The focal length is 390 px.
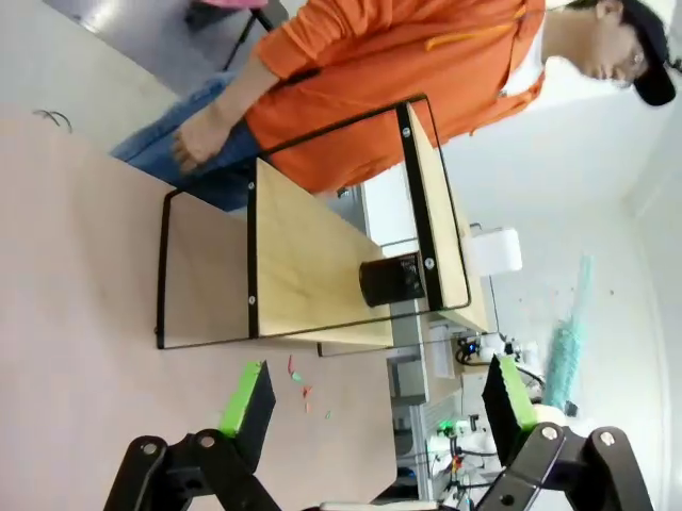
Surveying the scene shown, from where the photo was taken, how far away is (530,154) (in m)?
2.57

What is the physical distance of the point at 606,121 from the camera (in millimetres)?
2165

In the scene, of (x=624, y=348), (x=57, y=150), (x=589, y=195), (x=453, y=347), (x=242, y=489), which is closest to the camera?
(x=242, y=489)

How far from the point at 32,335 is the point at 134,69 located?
1.60 m

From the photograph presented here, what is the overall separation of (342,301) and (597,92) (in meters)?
2.50

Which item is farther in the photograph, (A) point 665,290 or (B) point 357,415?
(A) point 665,290

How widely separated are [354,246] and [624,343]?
317.2cm

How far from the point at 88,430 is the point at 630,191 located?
393.8cm

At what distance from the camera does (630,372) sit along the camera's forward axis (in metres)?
2.49

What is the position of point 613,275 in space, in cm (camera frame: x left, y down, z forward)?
(-240.8, 12.2, 280.8)

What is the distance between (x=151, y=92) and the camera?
1.50 metres

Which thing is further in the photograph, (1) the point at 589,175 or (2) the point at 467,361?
(1) the point at 589,175

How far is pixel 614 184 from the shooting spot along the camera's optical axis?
108.76 inches

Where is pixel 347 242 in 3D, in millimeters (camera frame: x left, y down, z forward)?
(-10, -31, 615)

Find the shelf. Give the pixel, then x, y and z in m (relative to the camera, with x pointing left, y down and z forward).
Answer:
[310,257], at (0.040, -0.006, 0.497)

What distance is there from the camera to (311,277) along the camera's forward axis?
0.49 meters

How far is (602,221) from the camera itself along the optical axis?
2973 millimetres

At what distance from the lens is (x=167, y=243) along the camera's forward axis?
0.47 m
